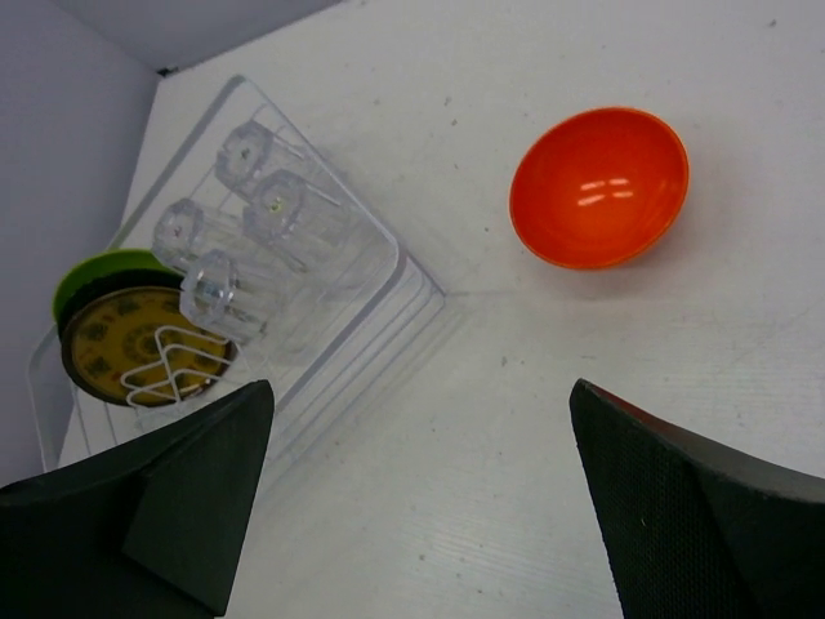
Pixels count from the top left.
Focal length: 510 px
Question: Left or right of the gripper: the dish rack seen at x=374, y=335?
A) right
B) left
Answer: B

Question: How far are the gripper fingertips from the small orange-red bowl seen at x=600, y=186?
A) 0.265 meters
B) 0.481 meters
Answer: A

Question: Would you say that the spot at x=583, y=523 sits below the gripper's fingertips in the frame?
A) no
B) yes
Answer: B

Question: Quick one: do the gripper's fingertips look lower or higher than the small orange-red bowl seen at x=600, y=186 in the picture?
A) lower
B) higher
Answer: A

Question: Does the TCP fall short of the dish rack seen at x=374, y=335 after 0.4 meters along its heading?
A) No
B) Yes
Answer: A

